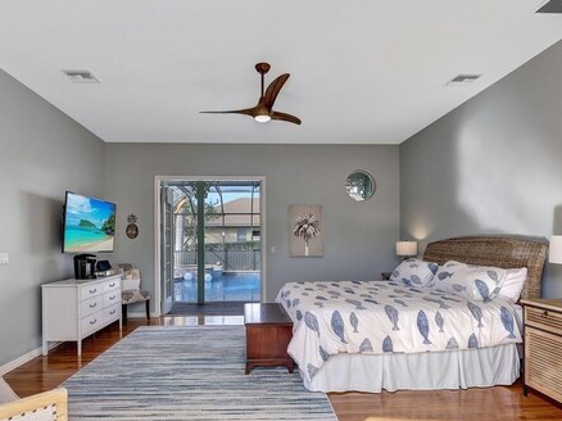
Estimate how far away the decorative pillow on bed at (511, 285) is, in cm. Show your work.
Opposite edges: (522, 267), (511, 301)
Physical size ≈ 33.6 cm
Size in the image = √((522 - 511)² + (301 - 267)²) = 36 px
Focal length ≈ 350 px
Depth = focal length × physical size / size in the image = 350 × 33.6 / 36 = 326.7 cm
